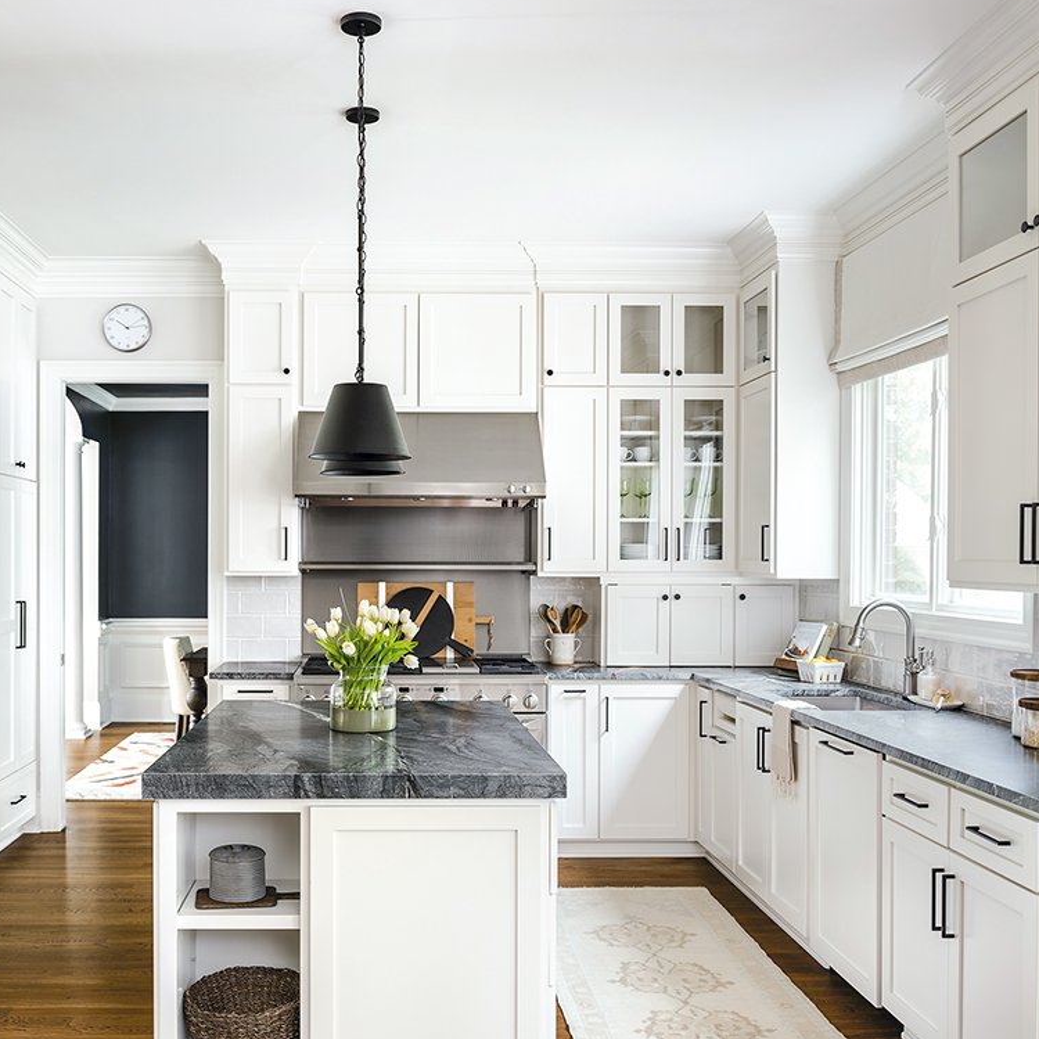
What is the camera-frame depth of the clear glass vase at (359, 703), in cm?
312.3
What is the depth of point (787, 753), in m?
3.840
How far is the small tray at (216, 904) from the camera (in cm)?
277.3
